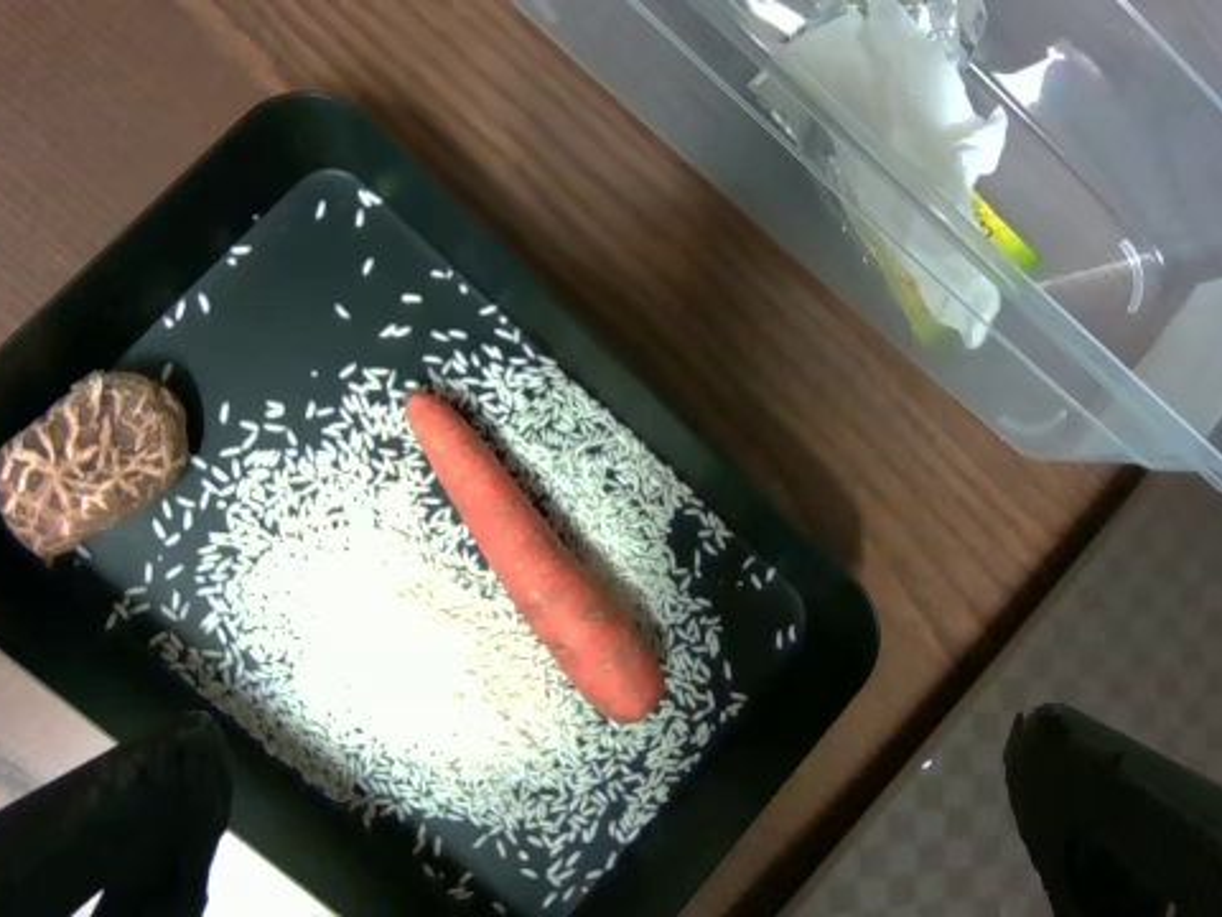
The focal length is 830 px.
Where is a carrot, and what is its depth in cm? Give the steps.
Position in the image: (584, 627)
Edges: (412, 395), (648, 714)
Size in pixels = √((648 - 412)² + (714 - 395)²) = 397 px
Real size ≈ 13.6 cm
Distance from the camera = focal length × real size / size in pixels = 830 × 13.6 / 397 = 28.4 cm
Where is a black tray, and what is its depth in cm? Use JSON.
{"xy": [31, 607], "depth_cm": 26.5}
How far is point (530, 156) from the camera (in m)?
0.307
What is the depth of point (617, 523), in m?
0.308
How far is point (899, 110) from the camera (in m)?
0.293
